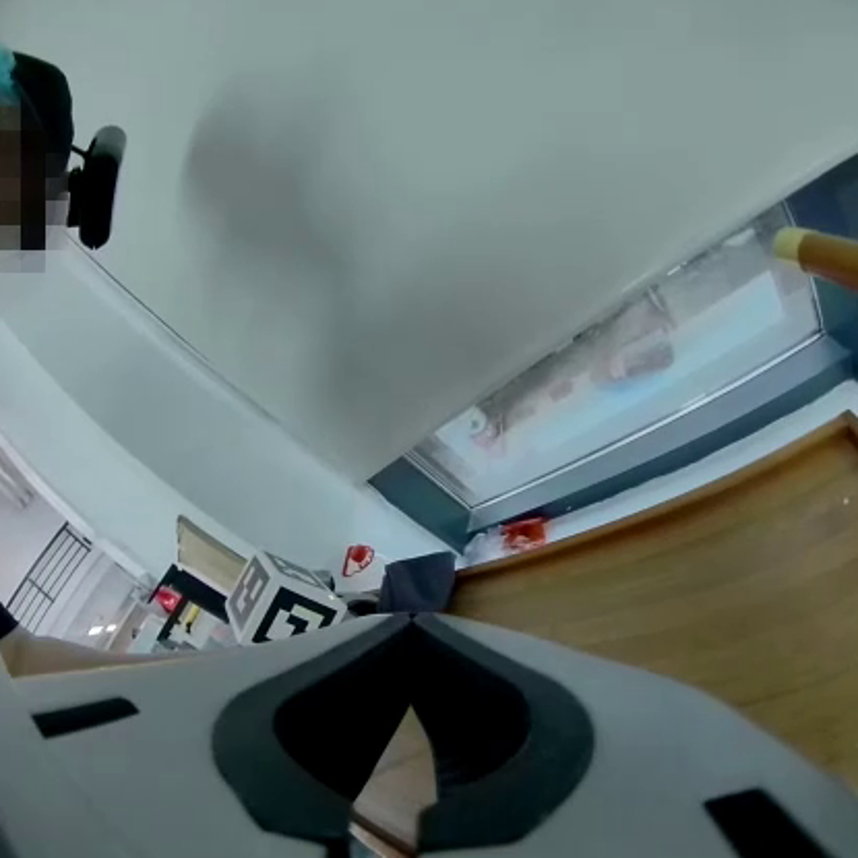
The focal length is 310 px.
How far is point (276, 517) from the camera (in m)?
0.54
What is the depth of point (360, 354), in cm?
42.5
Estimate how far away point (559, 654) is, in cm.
7.4
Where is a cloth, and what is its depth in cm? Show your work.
Pixel: (418, 577)
Opposite edges: (383, 581), (455, 581)
Size in pixels = 455 - 383 = 72 px
Real size ~ 8.4 cm
Distance = focal length * real size / size in pixels = 310 * 8.4 / 72 = 36.2 cm
